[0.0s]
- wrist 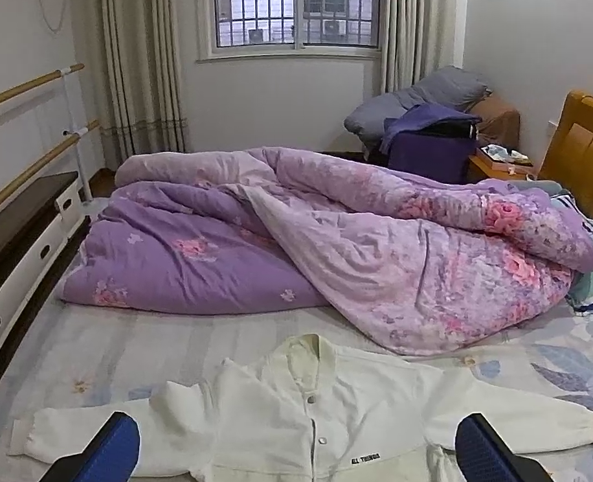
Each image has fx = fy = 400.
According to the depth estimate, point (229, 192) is 1.27 metres from the camera.
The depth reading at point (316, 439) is 0.67 metres.
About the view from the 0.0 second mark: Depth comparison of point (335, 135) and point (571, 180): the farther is point (335, 135).
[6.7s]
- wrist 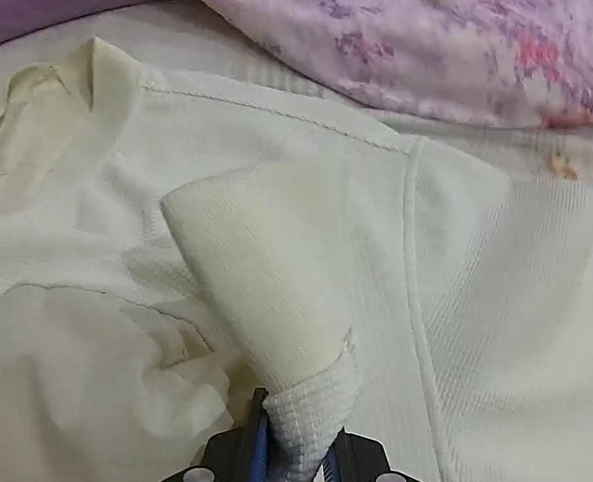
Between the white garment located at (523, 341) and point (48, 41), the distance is 0.46 metres.
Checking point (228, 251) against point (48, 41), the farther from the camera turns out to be point (48, 41).
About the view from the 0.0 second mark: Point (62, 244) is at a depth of 2.03 metres.
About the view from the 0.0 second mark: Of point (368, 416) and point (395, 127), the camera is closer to point (368, 416).
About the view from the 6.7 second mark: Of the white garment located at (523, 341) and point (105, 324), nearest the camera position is point (105, 324).
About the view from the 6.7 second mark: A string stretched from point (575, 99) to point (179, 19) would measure 0.38 metres.
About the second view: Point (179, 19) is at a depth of 0.32 metres.
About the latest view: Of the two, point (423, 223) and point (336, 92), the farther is point (336, 92).
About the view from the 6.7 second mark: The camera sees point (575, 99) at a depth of 0.30 metres.
